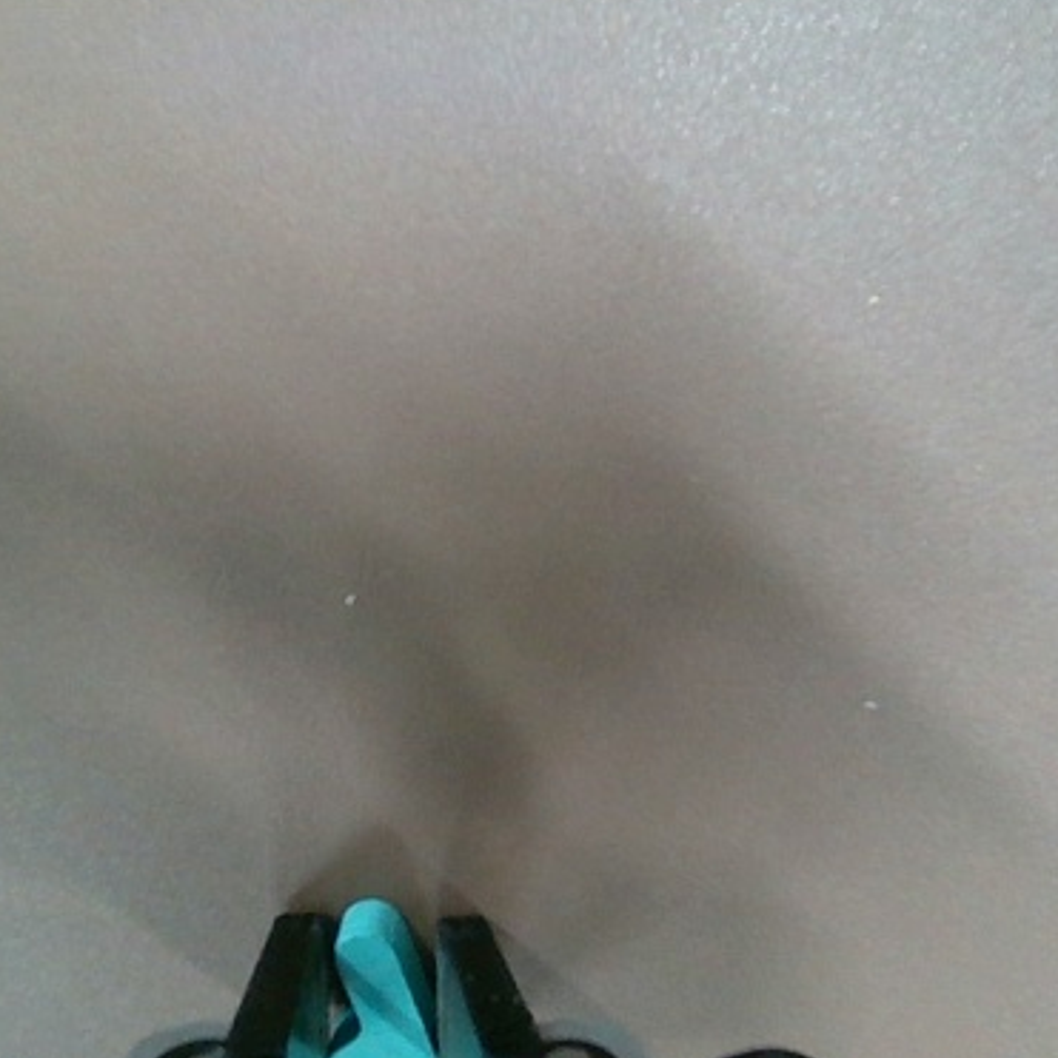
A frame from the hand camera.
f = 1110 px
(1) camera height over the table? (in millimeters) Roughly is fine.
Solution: 130 millimetres.
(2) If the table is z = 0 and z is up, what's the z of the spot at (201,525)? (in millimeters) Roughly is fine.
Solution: 0 millimetres.
